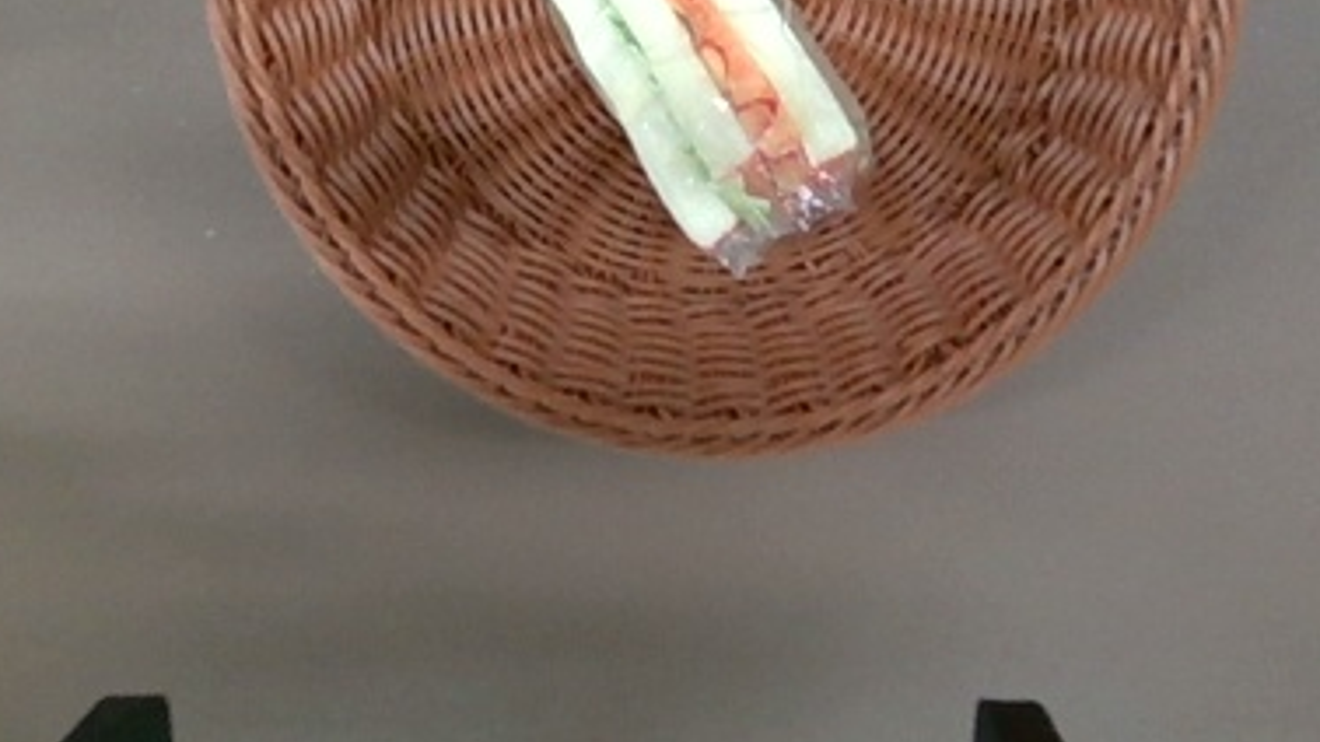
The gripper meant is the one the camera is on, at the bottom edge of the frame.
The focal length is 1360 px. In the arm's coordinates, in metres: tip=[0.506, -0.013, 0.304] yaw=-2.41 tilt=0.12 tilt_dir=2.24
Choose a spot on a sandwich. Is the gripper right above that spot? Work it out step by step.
Sandwich: pixel (670, 5)
Spot straight below the gripper: (648, 194)
Gap right in the picture ≈ 0.008 m
Gap up in the picture ≈ 0.066 m
Picture right, in the arm's axes = (cos(yaw), sin(yaw)) = (cos(-2.41), sin(-2.41)) = (-0.744, -0.668)
Picture up, in the arm's axes = (-sin(yaw), cos(yaw)) = (0.668, -0.744)
Move = gap right * picture right + gap up * picture up = 0.008 * (-0.744, -0.668) + 0.066 * (0.668, -0.744) = (0.038, -0.054) m
Target = tip + move = (0.506, -0.013) + (0.038, -0.054) = (0.544, -0.067) m
Distance to move = sqrt(0.038^2 + (-0.054)^2) = 0.066 m
Lined up (within 0.02 m)? 0.066 >= 0.02, so no
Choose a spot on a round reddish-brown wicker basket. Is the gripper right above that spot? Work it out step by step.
Round reddish-brown wicker basket: pixel (1027, 162)
Spot straight below the gripper: (648, 194)
Gap right in the picture ≈ 0.121 m
Gap up in the picture ≈ 0.009 m
Picture right, in the arm's axes = (cos(yaw), sin(yaw)) = (cos(-2.41), sin(-2.41)) = (-0.744, -0.668)
Picture up, in the arm's axes = (-sin(yaw), cos(yaw)) = (0.668, -0.744)
Move = gap right * picture right + gap up * picture up = 0.121 * (-0.744, -0.668) + 0.009 * (0.668, -0.744) = (-0.084, -0.088) m
Target = tip + move = (0.506, -0.013) + (-0.084, -0.088) = (0.422, -0.101) m
Distance to move = sqrt((-0.084)^2 + (-0.088)^2) = 0.122 m
Lined up (within 0.02 m)? 0.122 >= 0.02, so no
